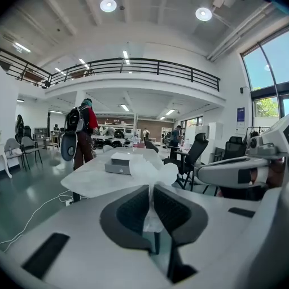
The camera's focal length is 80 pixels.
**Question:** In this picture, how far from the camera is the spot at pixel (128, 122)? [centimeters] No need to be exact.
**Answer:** Close to 539 cm.

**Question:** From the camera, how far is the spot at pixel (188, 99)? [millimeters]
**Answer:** Maybe 2641 mm.

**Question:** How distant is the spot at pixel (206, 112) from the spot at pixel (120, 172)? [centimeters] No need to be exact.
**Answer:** Just about 457 cm.

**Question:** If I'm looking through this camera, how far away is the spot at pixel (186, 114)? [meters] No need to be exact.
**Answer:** Around 5.02 m.

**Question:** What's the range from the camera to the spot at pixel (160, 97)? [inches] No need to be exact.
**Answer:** It's 133 in away.

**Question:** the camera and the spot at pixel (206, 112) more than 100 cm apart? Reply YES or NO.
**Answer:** YES

